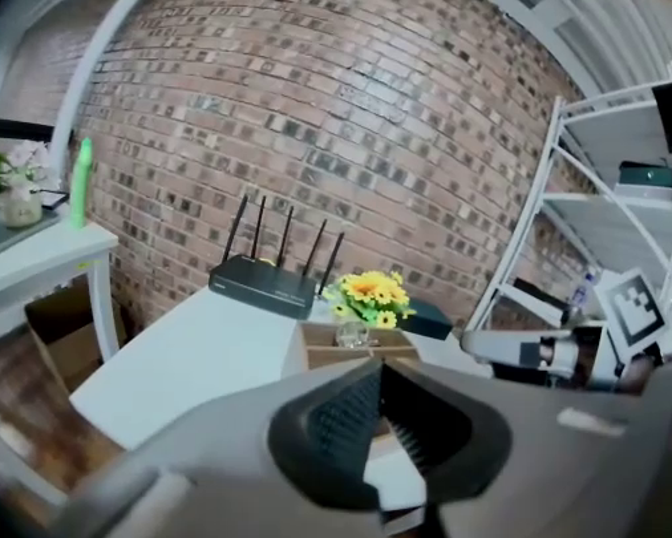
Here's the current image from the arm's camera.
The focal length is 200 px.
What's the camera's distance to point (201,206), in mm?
About 621 millimeters from the camera.

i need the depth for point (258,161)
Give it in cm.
58.1 centimeters.

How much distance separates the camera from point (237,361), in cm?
It's 30.0 centimeters away.

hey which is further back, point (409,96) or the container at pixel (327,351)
Point (409,96), I'd say.

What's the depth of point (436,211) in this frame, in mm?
616 millimeters.

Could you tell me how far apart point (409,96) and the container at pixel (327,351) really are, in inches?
Best guess: 30.1 inches.

